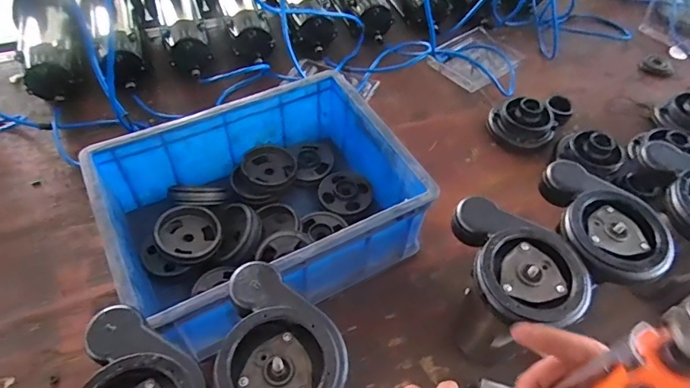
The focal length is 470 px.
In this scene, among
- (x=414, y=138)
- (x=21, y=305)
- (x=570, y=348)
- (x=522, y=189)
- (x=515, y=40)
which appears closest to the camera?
(x=570, y=348)

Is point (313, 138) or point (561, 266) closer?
point (561, 266)

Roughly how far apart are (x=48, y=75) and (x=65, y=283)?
0.441m

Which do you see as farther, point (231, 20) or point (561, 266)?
point (231, 20)

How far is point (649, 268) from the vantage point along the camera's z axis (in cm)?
50.7

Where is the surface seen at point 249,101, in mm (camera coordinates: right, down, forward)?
(-146, -141, 716)

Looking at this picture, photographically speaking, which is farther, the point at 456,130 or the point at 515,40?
the point at 515,40

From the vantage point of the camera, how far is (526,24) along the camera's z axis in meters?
1.120

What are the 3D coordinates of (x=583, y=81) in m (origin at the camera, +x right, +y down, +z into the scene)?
(0.510, -0.240, 1.003)

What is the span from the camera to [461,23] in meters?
1.077

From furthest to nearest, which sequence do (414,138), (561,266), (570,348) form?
(414,138) > (561,266) > (570,348)

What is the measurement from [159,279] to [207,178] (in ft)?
0.630

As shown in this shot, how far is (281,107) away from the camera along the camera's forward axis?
758 millimetres

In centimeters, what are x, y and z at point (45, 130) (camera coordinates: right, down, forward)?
(-54.5, -11.5, 85.3)

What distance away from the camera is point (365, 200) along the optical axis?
2.465 feet

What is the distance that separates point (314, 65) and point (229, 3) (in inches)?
9.84

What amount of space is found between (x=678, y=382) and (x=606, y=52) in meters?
1.029

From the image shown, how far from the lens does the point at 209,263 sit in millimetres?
681

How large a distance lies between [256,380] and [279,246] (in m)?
0.236

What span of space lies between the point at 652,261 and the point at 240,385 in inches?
17.63

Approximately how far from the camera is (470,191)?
0.831 m

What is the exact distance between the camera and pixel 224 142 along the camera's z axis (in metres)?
0.749

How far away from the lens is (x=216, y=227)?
691 mm
